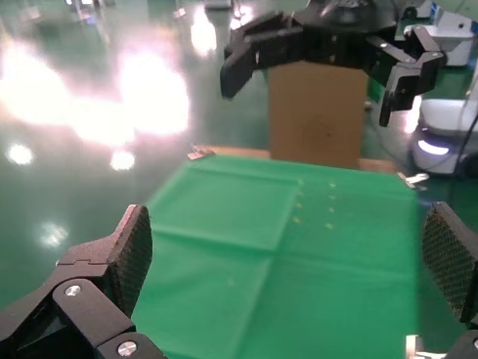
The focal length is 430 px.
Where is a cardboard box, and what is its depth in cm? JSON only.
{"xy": [317, 91], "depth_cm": 181.1}
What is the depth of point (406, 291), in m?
0.776
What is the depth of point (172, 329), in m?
0.699
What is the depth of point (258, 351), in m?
0.661
